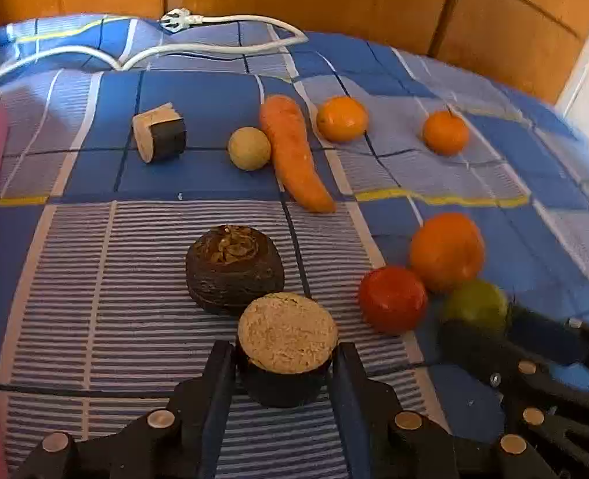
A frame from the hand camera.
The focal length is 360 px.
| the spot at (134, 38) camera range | 12.6 inches |
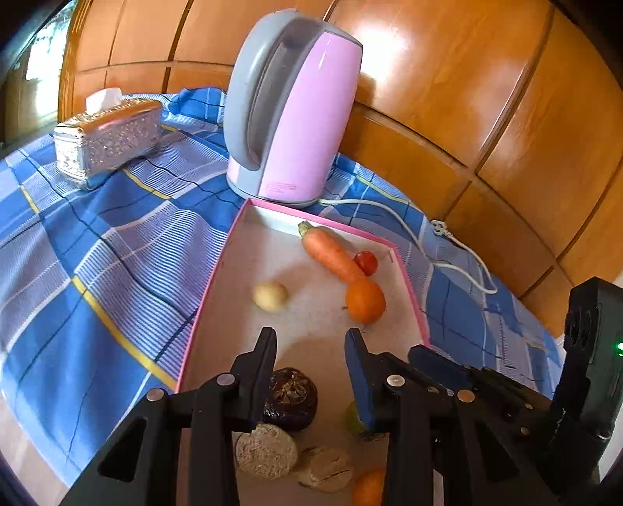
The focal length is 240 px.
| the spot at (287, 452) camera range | 4.0 inches |
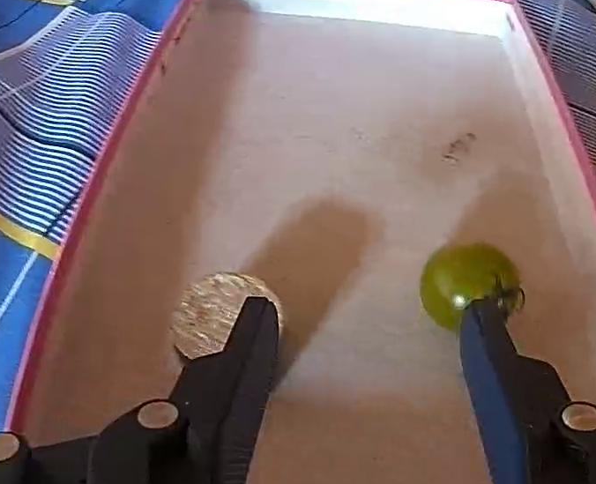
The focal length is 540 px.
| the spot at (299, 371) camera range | 6.9 inches |
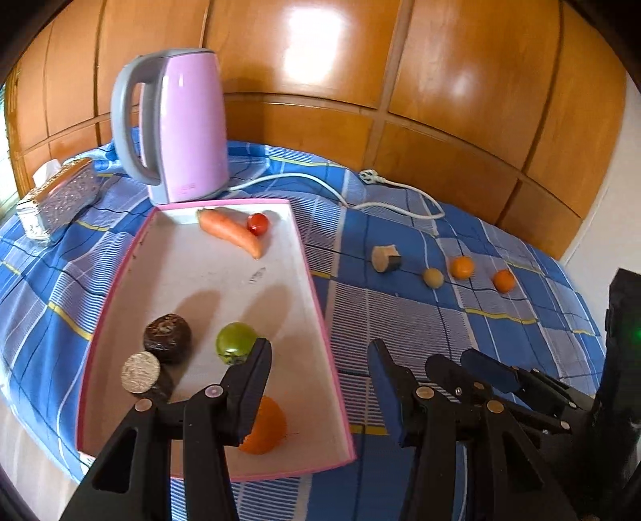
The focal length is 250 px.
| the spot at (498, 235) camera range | 18.2 inches |
